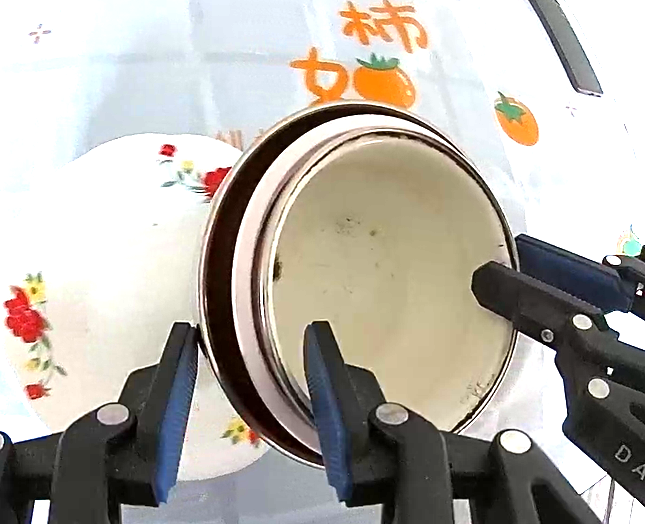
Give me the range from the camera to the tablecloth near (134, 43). 9.9 in
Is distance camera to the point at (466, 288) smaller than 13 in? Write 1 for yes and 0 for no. 1
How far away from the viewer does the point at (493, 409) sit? 11.6 in
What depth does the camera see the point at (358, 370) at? 3.9 in
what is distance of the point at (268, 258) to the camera 4.3 in
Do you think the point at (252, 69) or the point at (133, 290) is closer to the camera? the point at (133, 290)
